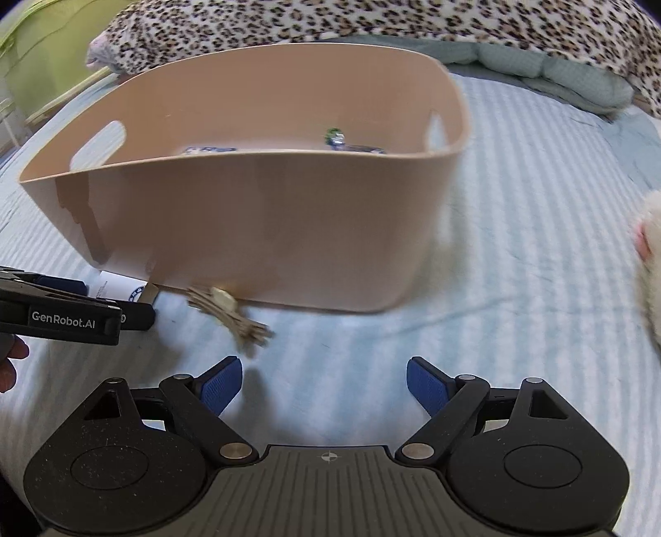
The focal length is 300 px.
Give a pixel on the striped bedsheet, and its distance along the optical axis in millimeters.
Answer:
[517,231], 210 millimeters

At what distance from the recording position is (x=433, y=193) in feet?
0.350

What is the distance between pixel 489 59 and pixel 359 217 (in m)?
0.638

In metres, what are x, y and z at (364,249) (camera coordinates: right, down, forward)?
(0.015, -0.017, 0.129)

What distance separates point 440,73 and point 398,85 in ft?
0.196

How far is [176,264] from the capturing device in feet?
0.528

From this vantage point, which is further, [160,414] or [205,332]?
[205,332]

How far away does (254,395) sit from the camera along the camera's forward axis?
6.25 inches

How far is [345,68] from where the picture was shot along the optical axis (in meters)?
0.215

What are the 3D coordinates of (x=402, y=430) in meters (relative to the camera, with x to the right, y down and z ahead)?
(0.037, 0.071, 0.143)

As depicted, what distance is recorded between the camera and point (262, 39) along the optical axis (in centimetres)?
46.5

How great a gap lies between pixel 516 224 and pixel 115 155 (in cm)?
37.0

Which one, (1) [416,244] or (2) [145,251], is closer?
(1) [416,244]

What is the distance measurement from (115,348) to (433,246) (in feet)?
0.772

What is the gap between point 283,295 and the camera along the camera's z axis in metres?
0.173

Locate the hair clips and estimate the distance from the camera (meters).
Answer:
(231, 316), 0.177 meters

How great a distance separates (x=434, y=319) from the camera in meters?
0.175

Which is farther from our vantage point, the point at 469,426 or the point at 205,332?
the point at 205,332

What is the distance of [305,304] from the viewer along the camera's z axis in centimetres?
17.8
